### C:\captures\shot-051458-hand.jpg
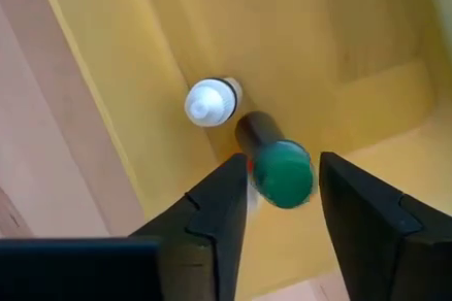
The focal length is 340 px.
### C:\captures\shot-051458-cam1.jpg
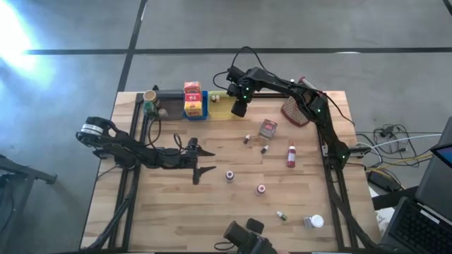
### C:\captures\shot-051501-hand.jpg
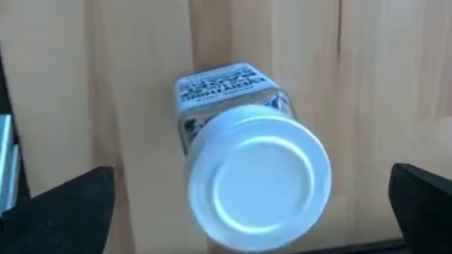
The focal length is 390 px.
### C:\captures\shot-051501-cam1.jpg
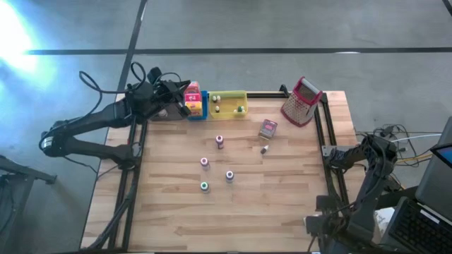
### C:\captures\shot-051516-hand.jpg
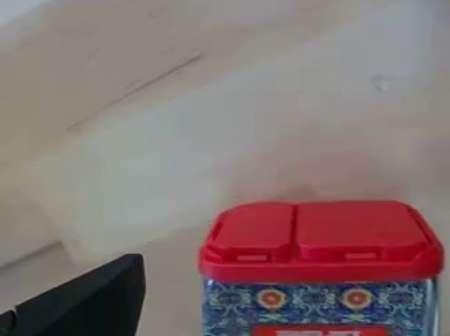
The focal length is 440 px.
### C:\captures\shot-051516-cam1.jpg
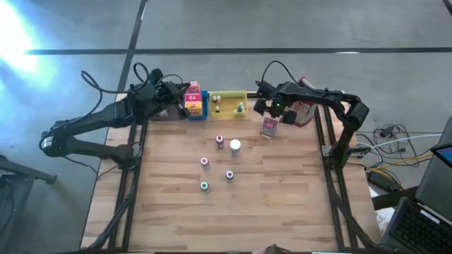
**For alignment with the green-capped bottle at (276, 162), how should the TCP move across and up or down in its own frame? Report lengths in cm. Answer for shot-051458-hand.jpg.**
Left: 0.5 centimeters, up: 0.7 centimeters

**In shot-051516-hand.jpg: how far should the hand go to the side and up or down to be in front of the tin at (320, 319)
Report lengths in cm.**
Right: 0.2 centimeters, down: 1.7 centimeters

